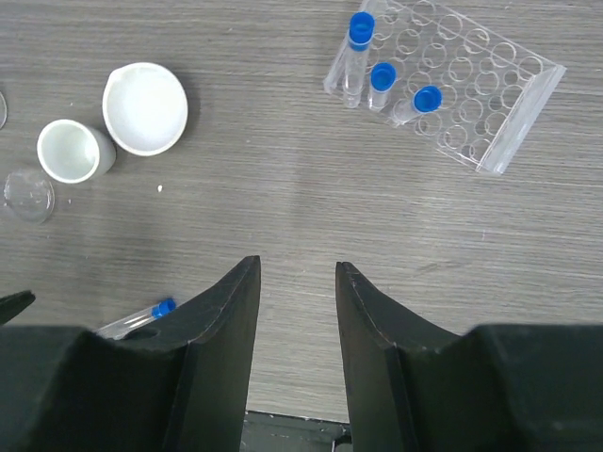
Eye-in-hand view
The along-axis distance from the fingertips to the rack at (471, 94) works out to 0.16 metres.
To center on the rack at (471, 94), the arm must translate right.
